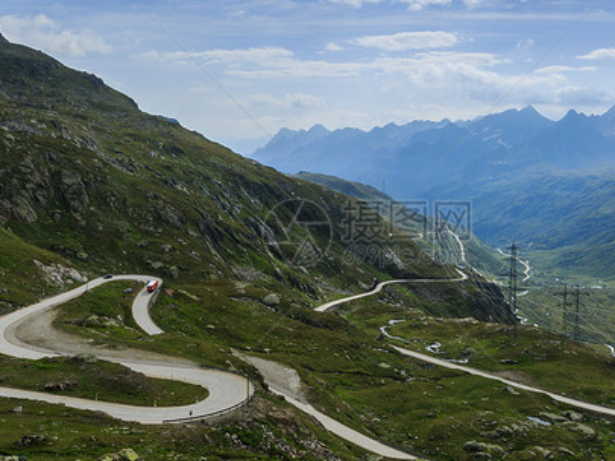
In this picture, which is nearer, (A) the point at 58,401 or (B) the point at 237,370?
(A) the point at 58,401

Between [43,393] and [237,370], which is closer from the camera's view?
[43,393]

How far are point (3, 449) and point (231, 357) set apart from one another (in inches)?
1658

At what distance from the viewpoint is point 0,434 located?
128 feet

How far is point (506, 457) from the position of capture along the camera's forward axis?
248ft

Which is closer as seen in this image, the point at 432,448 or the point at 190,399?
the point at 190,399

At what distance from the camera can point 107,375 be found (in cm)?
5805

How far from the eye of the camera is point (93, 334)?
79.7 m

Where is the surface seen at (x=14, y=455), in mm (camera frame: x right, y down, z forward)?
(-16607, 13092, 34751)

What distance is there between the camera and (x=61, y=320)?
274 ft

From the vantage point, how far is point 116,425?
4487 cm

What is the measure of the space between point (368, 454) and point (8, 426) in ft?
115

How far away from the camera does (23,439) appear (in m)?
37.9

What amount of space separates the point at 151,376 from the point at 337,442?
20847 mm

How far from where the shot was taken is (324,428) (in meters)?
63.3

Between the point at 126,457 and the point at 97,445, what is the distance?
14.6 ft

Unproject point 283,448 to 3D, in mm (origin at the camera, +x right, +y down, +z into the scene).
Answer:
(-1725, 18351, 47918)

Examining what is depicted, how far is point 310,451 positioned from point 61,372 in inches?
1017

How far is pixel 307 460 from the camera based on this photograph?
45898 mm

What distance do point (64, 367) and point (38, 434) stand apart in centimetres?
2068

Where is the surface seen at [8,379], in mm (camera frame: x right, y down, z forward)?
(-26958, 13850, 55371)
